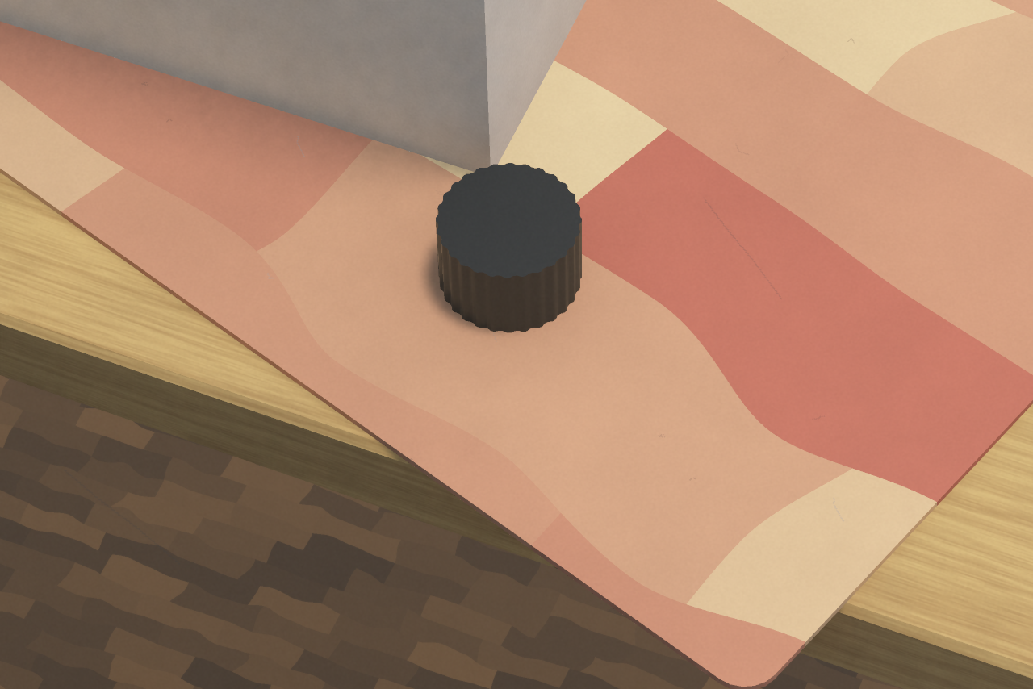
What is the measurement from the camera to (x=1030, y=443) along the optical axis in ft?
2.891

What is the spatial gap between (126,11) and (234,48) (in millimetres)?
31

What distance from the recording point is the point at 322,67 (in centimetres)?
92.3

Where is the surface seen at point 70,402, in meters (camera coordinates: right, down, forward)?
(-0.234, 0.030, 1.895)

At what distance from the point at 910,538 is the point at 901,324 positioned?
6.2 cm

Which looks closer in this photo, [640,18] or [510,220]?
[510,220]

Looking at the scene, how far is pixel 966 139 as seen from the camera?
3.068ft

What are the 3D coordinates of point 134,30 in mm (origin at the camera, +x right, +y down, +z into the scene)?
(-100, -82, 943)

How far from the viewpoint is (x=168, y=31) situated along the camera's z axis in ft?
3.076

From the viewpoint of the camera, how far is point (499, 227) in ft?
2.925

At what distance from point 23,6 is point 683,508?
231 millimetres

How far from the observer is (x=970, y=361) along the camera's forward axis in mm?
893

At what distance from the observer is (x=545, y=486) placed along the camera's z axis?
87.4 cm

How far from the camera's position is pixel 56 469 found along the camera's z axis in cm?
187.0

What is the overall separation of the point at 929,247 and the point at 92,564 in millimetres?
984

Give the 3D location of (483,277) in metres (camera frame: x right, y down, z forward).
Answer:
(-0.008, -0.016, 0.885)

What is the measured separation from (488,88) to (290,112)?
0.067 meters

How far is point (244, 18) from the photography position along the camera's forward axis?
920mm

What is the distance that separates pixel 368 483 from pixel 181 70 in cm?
12.9
